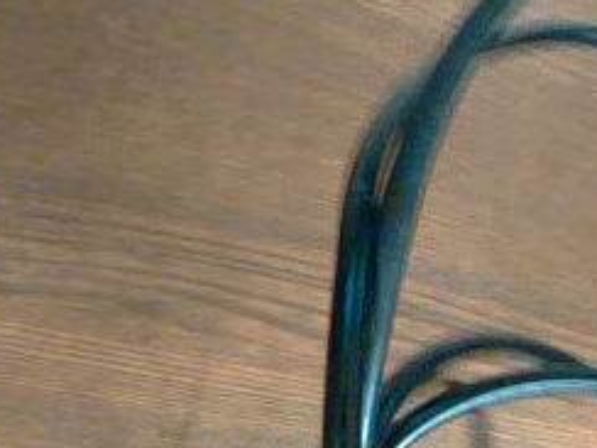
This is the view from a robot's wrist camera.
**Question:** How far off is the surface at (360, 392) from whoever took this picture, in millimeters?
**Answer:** 85mm.

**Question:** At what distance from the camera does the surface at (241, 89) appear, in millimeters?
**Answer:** 348mm.

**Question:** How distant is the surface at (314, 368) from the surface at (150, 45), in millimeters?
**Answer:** 151mm.

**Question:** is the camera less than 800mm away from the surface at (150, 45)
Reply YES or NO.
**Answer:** YES.

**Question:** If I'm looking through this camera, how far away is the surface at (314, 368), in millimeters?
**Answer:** 337mm.

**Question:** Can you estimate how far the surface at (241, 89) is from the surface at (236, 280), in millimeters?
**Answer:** 83mm.

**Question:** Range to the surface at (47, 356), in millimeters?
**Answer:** 295mm.

